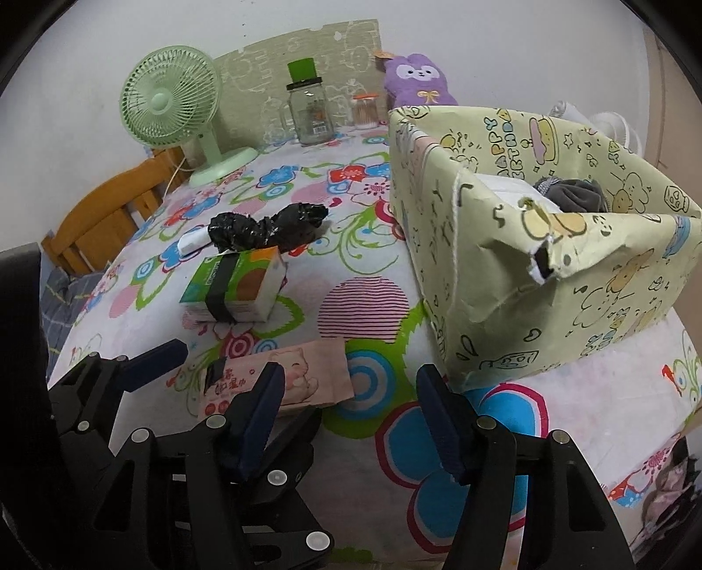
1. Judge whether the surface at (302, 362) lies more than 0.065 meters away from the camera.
Yes
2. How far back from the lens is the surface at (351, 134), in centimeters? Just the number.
48.1
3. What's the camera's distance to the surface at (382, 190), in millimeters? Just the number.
272
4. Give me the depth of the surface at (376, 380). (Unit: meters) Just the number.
0.135
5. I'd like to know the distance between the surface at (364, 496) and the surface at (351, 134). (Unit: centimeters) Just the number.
57.5
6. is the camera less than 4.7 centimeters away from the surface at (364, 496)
No
